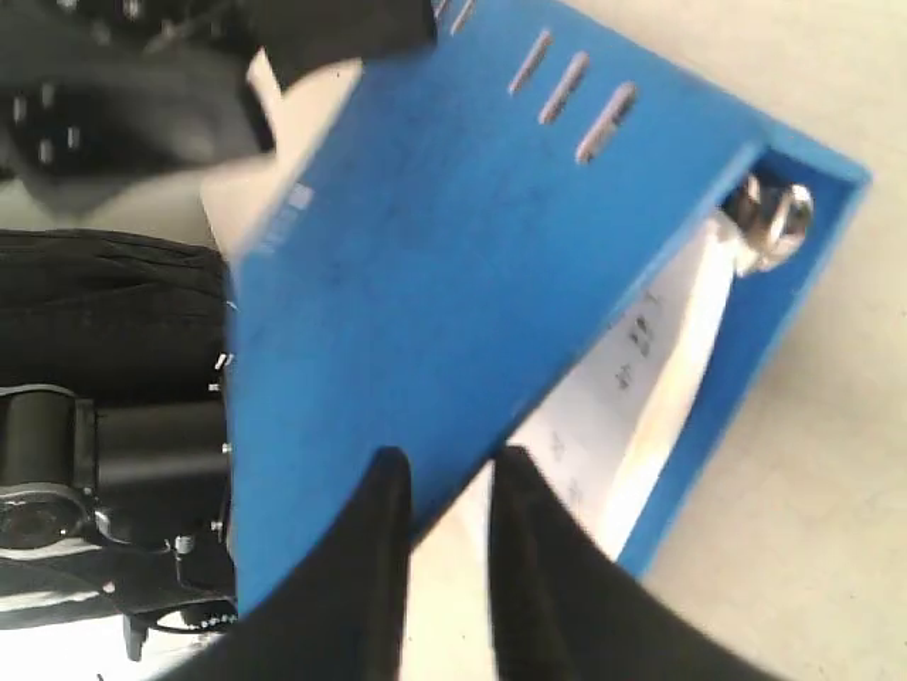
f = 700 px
Where do I need to move, side to side and up and down, to be pointing at the blue binder? A rough figure will do. Reply in plain English.

0.00m right and 0.03m up, roughly.

How far in front of the tool tip does the blue binder sit along the approach axis, ignoring sideways offset? A rough figure will do. Reply in plain English.

Still 0.04m.

